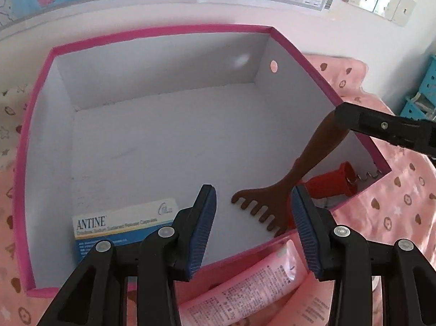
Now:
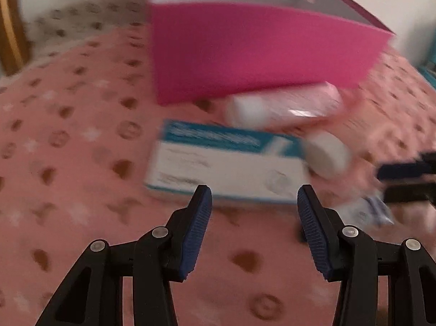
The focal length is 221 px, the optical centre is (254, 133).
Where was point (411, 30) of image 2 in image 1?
[400, 66]
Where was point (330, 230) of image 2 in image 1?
on the gripper
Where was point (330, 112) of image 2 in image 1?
[281, 295]
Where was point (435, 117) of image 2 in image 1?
[421, 212]
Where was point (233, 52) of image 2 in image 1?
hidden
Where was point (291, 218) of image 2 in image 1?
out of view
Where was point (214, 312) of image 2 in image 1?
out of view
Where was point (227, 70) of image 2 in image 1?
hidden
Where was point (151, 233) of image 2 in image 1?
on the gripper
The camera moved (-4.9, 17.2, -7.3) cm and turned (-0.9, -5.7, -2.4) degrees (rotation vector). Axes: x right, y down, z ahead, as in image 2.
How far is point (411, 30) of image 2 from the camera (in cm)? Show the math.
In image 1: (400, 66)
Lens distortion: too large to triangulate
Depth ≈ 58.2 cm
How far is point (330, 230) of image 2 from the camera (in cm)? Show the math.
In image 1: it moves with the camera, so can't triangulate
Depth ≈ 7.8 cm
